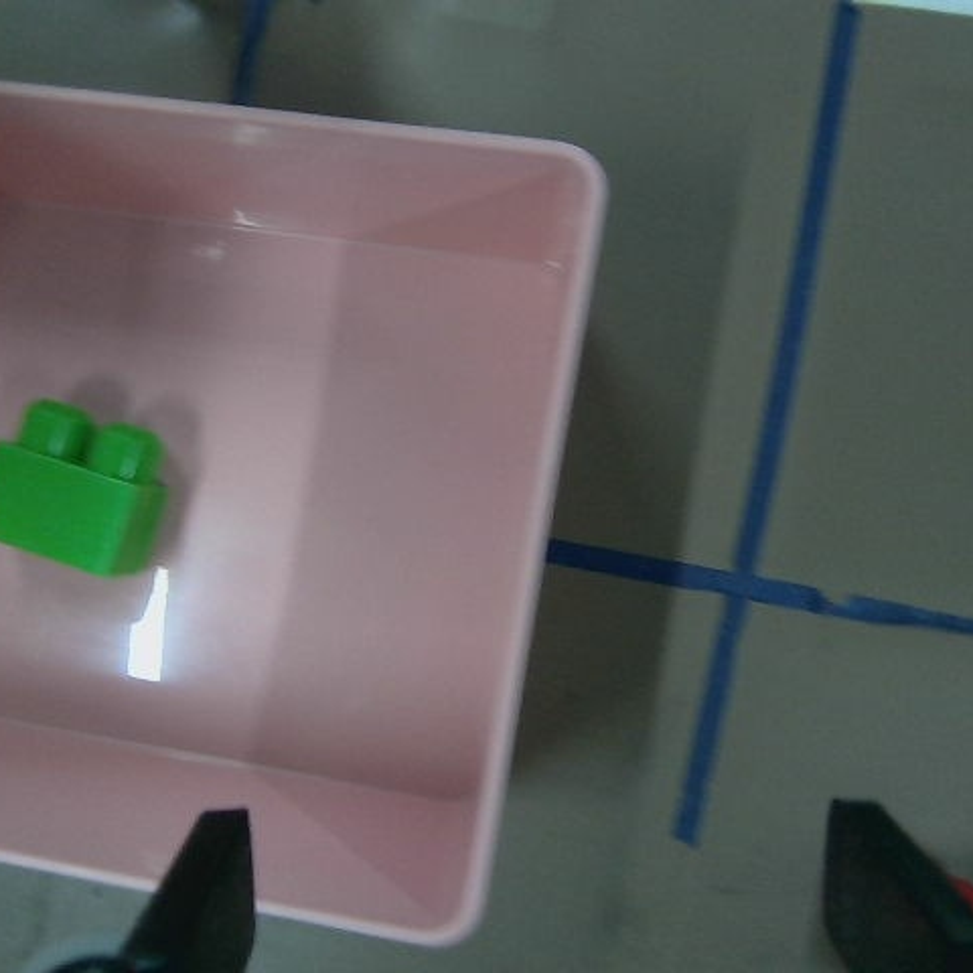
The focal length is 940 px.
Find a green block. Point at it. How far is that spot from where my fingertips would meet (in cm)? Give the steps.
Where the fingertips would meet: pixel (533, 826), depth ≈ 16.0 cm
Green block: pixel (69, 495), depth ≈ 35.9 cm
Forward = object depth - fingertip depth = 35.9 - 16.0 = 19.9 cm
Right of the fingertips ≈ -16.2 cm
Down from the fingertips ≈ -5.4 cm
Straight-line distance = sqrt(forward^2 + right^2 + down^2) = sqrt(19.9^2 + (-16.2)^2 + (-5.4)^2) = 26.2 cm
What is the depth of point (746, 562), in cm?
37.1
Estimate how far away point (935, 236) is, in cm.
36.6
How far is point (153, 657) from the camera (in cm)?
39.3
